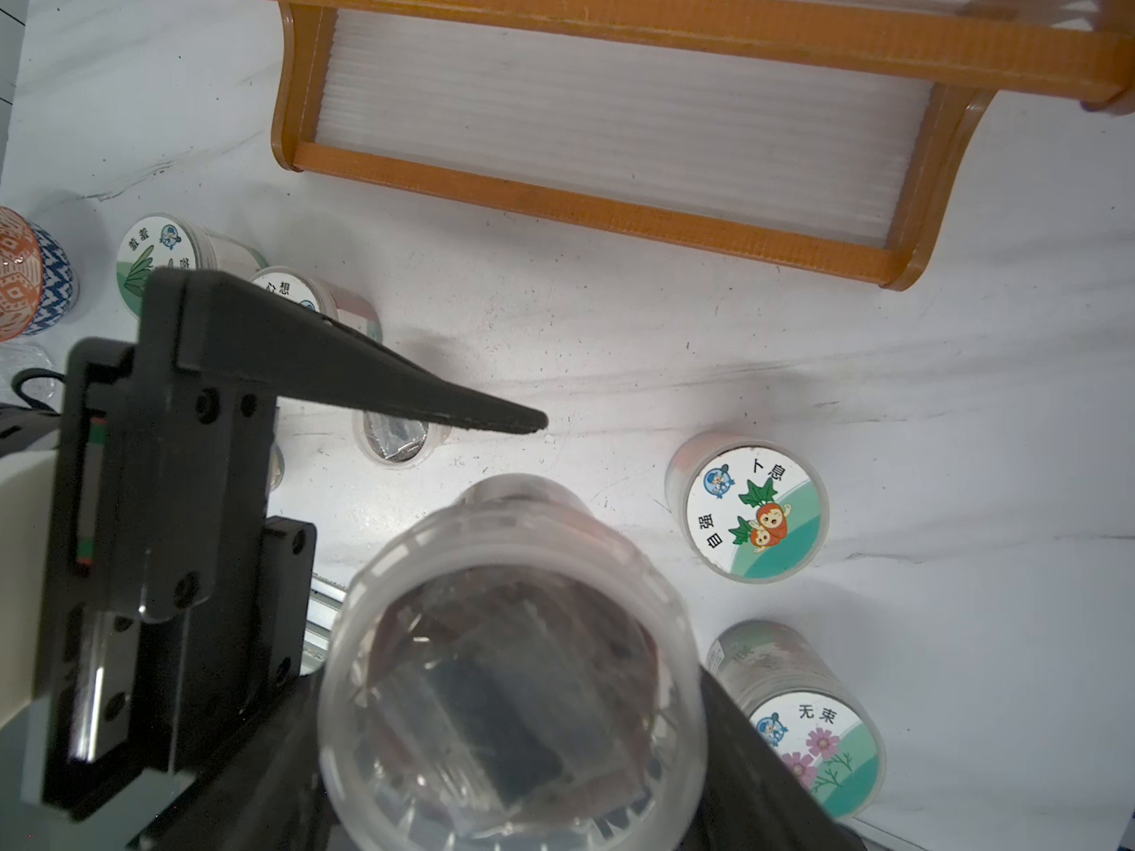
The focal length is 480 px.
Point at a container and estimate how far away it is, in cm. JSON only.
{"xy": [746, 494], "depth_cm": 28.9}
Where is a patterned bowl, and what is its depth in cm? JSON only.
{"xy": [13, 281], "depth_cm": 45.1}
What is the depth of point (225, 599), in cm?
10.7
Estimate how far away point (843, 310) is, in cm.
34.9
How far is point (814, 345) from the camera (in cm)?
35.4
